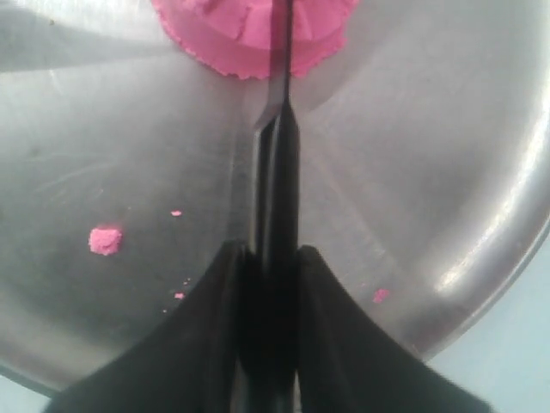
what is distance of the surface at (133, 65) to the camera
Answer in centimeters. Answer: Roughly 13.8 centimeters from the viewpoint.
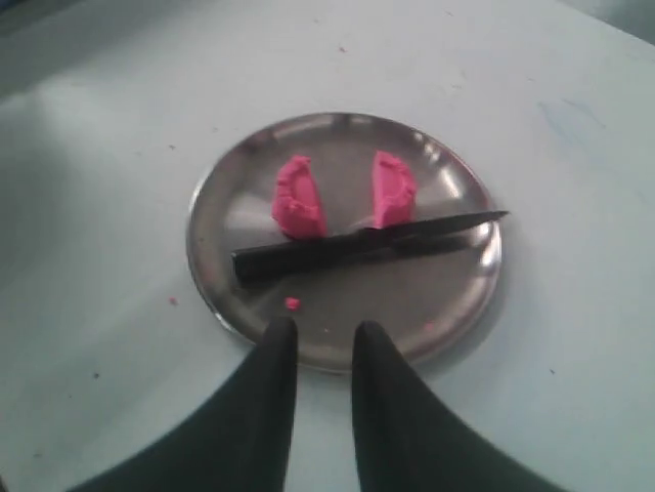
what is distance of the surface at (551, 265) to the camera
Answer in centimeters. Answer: Roughly 40.4 centimeters from the viewpoint.
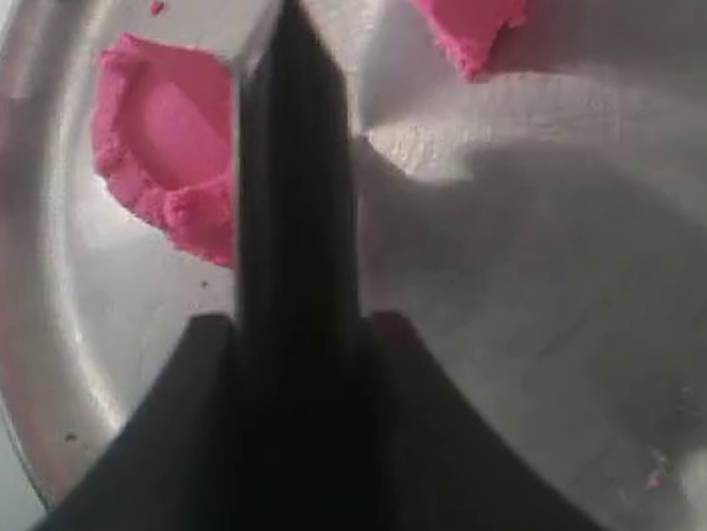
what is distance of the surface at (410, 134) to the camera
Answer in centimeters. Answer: Roughly 23.7 centimeters from the viewpoint.
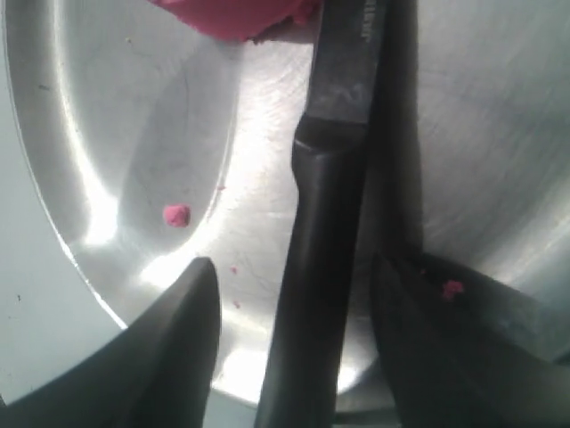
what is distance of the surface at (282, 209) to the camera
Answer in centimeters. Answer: Roughly 13.6 centimeters from the viewpoint.
